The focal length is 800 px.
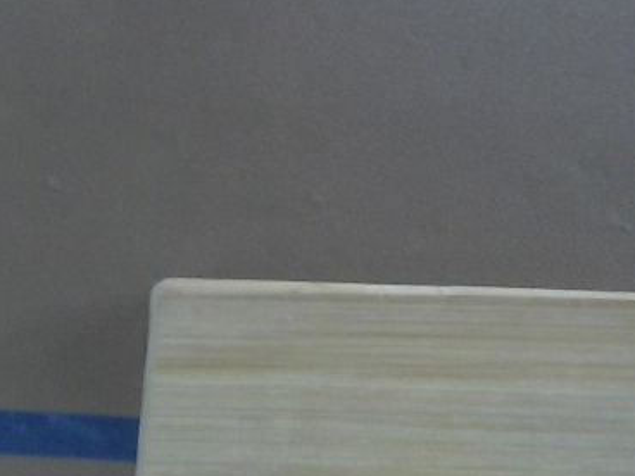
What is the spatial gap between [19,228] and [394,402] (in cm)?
10.2

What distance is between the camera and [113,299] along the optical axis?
0.200m

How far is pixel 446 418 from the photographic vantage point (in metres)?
0.174

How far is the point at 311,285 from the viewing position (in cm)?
18.1

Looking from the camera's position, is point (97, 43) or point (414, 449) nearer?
point (414, 449)

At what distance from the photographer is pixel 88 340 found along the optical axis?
0.652 ft

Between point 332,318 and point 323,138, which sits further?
point 323,138

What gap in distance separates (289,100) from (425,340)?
0.071 meters

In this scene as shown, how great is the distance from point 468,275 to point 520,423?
3.8 centimetres

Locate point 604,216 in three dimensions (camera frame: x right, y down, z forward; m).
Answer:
(0.071, -0.005, 0.195)

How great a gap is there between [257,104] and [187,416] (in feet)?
0.257

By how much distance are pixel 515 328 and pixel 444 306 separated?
0.016 metres

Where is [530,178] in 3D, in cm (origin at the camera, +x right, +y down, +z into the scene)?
(5.4, -1.5, 19.8)

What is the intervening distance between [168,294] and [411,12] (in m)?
0.094

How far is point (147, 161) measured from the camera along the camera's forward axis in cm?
20.3

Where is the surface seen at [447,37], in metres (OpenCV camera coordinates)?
(0.034, -0.052, 0.203)

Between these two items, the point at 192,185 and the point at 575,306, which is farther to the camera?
the point at 192,185

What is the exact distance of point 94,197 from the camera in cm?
20.3

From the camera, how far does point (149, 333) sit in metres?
0.182

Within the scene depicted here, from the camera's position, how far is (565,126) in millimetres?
199

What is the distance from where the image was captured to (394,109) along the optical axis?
0.202 metres
